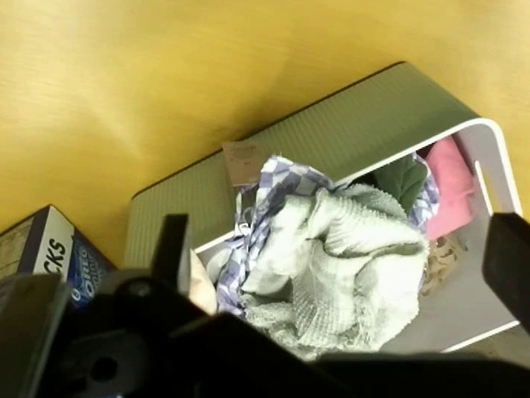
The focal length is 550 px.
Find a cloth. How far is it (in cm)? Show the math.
Position in the image: (331, 285)
Opposite edges: (266, 240), (418, 307)
Size in pixels = √((418 − 266)² + (307 − 240)²) = 166 px
Physical size ≈ 14.7 cm
Distance = focal length × physical size / size in pixels = 550 × 14.7 / 166 = 48.7 cm
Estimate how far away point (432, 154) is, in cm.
55.0
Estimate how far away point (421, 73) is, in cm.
56.0
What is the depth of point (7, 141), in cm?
58.6
